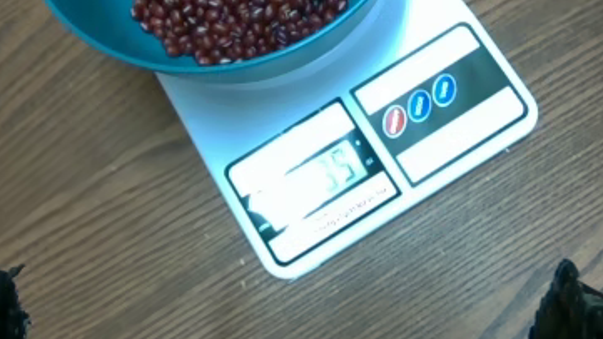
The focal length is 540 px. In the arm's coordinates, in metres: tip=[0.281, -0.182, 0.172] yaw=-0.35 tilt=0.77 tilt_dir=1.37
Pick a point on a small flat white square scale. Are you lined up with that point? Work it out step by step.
Small flat white square scale: pixel (461, 127)
Spot straight below the gripper: (337, 291)
Gap right in the image ≈ 0.062 m
Gap up in the image ≈ 0.076 m
Image right, in the arm's axes = (cos(yaw), sin(yaw)) = (cos(-0.35), sin(-0.35)) = (0.939, -0.343)
Image up, in the arm's axes = (-sin(yaw), cos(yaw)) = (0.343, 0.939)
Move = gap right × image right + gap up × image up = 0.062 × (0.939, -0.343) + 0.076 × (0.343, 0.939) = (0.084, 0.050) m
Target = tip + move = (0.281, -0.182) + (0.084, 0.050) = (0.365, -0.132) m
Distance to move = √(0.084² + 0.050²) = 0.098 m
Lined up (within 0.02 m)? 0.098 ≥ 0.02, so no
